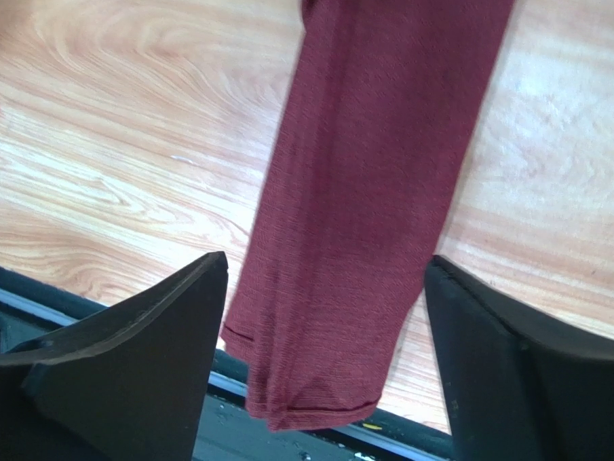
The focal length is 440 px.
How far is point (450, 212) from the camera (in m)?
0.216
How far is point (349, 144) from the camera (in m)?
0.213
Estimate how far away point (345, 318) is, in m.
0.243
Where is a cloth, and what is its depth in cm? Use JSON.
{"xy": [403, 27], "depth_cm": 19.1}
